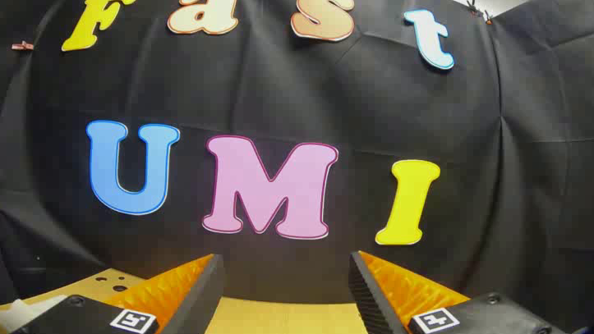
<question>As seen in the photo, which lies farther from the camera: the surface at x=441, y=84 or the spot near x=283, y=324?</question>
<answer>the surface at x=441, y=84</answer>
<question>depth from camera for the surface at x=116, y=266</question>
<answer>About 0.701 meters.</answer>
<question>Measured from the camera, is the surface at x=298, y=331 farther than the surface at x=490, y=126? Write 1 for yes and 0 for no.</question>
<answer>0</answer>
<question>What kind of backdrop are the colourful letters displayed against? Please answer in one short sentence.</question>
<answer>The letters are displayed against a black, slightly wrinkled sheet.</answer>
<question>Now find how far the surface at x=441, y=84 is from the spot near x=283, y=324.</question>
<answer>Estimated: 1.021 meters.</answer>
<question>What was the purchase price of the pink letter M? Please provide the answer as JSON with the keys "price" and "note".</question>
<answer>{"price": null, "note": "The price cannot be determined from the photo."}</answer>
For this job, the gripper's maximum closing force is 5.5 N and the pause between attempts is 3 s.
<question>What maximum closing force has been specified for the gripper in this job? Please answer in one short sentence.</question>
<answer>The maximum closing force specified is 5.5 N.</answer>
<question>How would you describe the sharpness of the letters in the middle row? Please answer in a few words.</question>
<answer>Reasonably sharp and clearly legible.</answer>
